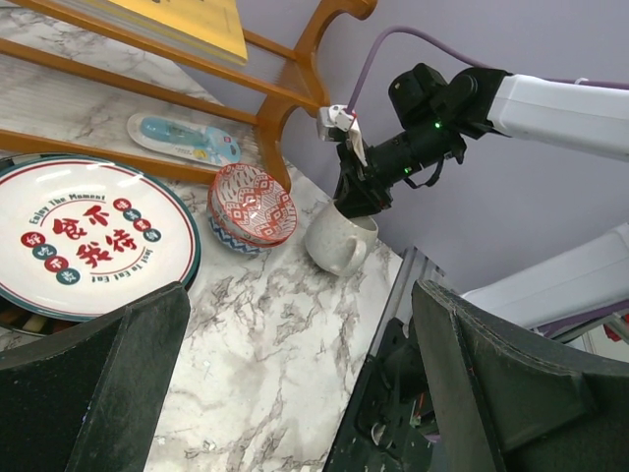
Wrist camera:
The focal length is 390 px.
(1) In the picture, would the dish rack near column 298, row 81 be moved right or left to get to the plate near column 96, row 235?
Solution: left
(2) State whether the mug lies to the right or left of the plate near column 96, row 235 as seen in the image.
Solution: right
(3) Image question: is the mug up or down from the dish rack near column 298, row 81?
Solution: down
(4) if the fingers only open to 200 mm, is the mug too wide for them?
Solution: No
